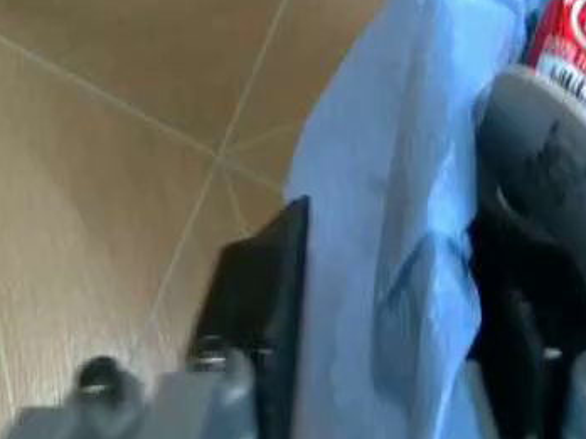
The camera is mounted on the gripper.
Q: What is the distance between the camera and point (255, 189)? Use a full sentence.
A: Point (255, 189) is at a depth of 36.3 centimetres.
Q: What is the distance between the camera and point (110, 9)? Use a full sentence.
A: From the viewpoint of this photo, point (110, 9) is 39.7 centimetres away.
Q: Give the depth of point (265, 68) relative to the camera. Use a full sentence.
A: From where the picture was taken, point (265, 68) is about 39.7 centimetres away.
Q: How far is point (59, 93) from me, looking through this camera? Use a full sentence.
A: The range from the camera to point (59, 93) is 36.9 centimetres.
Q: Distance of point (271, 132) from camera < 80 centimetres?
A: yes
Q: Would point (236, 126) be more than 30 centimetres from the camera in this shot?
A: yes
